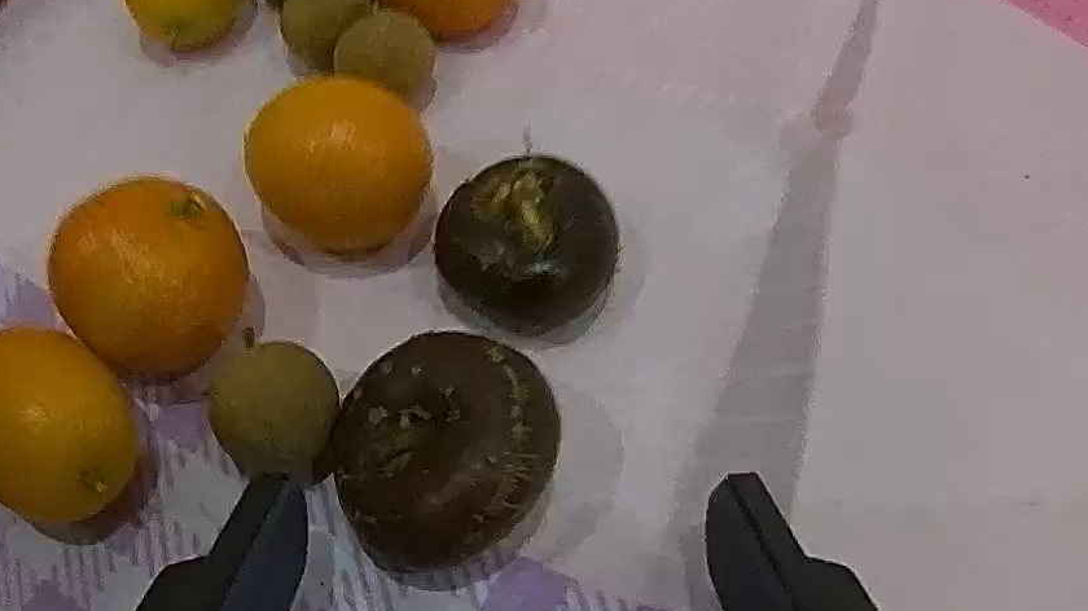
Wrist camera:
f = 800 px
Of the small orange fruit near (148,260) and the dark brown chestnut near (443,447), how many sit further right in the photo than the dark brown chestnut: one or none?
none

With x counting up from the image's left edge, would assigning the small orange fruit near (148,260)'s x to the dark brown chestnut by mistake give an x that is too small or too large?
too small

